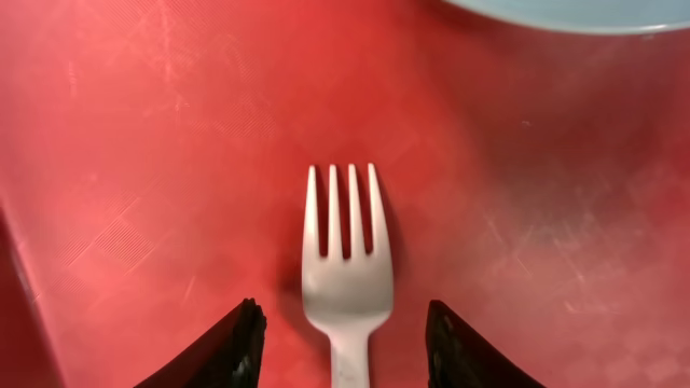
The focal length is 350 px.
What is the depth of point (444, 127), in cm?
9.3
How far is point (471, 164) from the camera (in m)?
0.098
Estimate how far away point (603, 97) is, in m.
0.093
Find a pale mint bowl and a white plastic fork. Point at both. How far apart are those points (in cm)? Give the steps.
Pale mint bowl: pixel (585, 16), depth ≈ 8.1 cm
White plastic fork: pixel (346, 285), depth ≈ 10.1 cm
Gap across the image ≈ 8.7 cm
Depth gap = 10.1 − 8.1 = 2.0 cm
Distance = √(gap across the image² + depth gap²) = √(8.7² + 2.0²) = 8.9 cm
